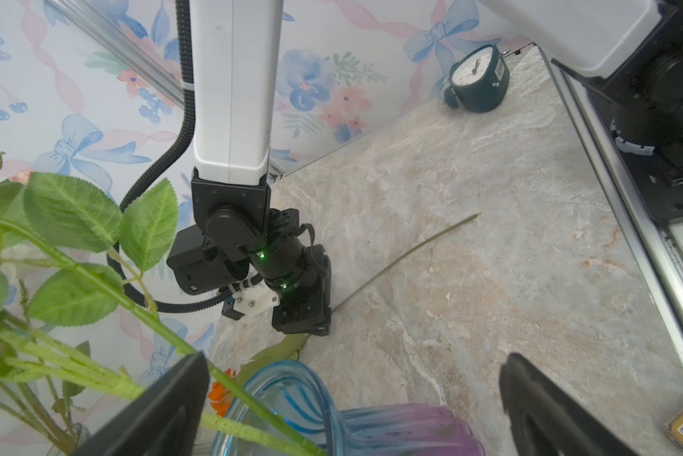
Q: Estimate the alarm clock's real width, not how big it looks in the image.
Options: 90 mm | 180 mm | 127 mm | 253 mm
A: 90 mm
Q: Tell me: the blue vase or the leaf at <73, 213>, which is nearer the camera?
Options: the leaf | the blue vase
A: the leaf
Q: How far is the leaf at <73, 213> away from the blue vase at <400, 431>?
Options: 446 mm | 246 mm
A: 246 mm
